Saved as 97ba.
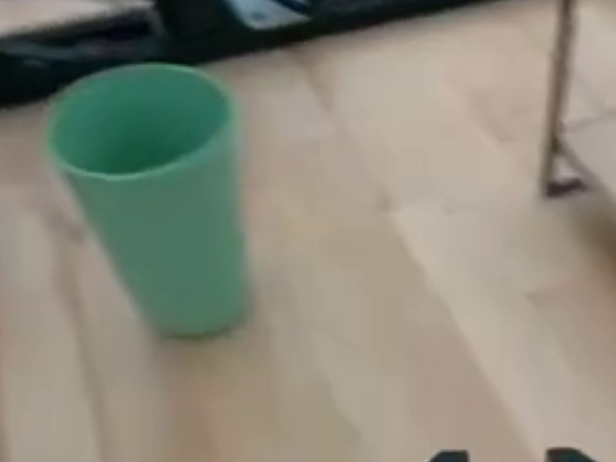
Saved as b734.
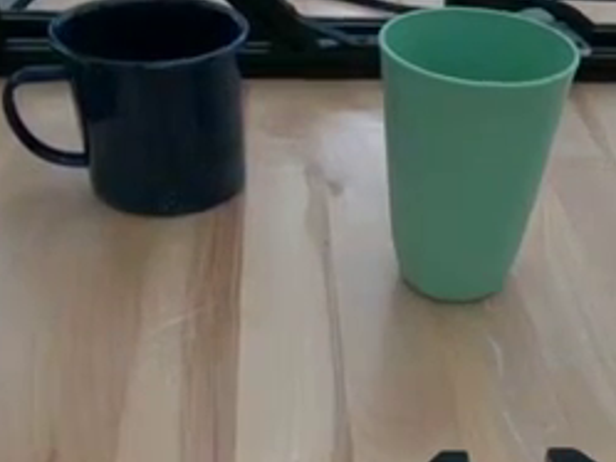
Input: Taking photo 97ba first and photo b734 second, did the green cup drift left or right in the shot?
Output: right
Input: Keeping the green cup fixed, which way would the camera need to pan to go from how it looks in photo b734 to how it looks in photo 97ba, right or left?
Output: right
